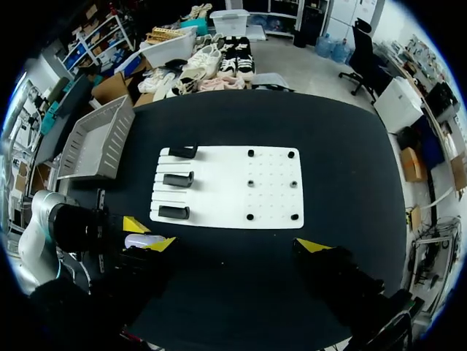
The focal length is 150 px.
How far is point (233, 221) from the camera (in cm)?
26.6
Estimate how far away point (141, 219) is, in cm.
28.1
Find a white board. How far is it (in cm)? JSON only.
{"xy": [220, 199], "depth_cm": 27.8}
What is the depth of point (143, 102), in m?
0.709
